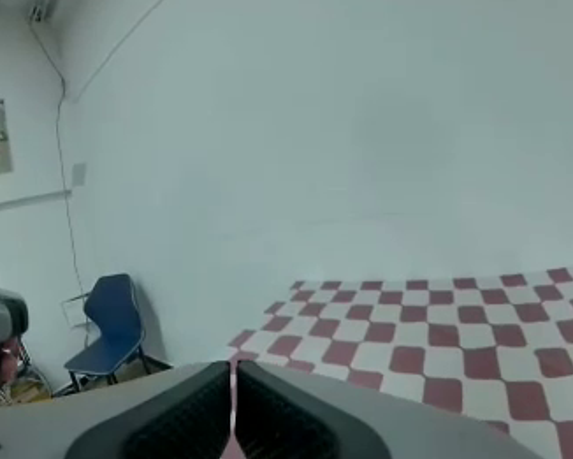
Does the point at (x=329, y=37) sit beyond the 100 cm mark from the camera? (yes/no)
No
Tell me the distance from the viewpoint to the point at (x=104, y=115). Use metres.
I'd say 1.291 m.
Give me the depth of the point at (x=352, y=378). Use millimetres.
The point at (x=352, y=378) sits about 456 mm away.
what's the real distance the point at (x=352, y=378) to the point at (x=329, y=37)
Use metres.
Somewhere around 0.896 m.
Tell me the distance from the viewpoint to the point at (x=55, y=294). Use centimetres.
I'd say 142.3 cm.
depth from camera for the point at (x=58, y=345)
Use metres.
I'd estimate 1.401 m.
